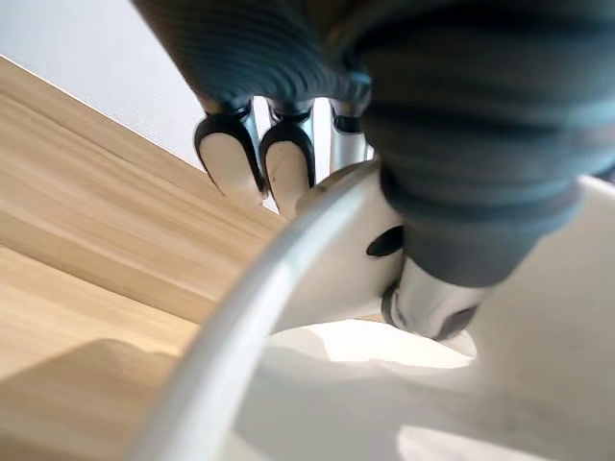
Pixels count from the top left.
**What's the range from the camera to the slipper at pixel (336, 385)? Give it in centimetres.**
It's roughly 13.1 cm from the lens.

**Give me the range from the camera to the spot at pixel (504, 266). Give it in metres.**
0.064 m or so.

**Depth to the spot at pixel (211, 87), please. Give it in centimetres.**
Approximately 7.0 cm.

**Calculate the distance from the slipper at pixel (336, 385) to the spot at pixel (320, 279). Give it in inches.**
approx 3.2 in

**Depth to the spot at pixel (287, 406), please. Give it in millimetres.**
108 mm from the camera.

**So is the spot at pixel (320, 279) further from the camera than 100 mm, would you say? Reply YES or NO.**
NO

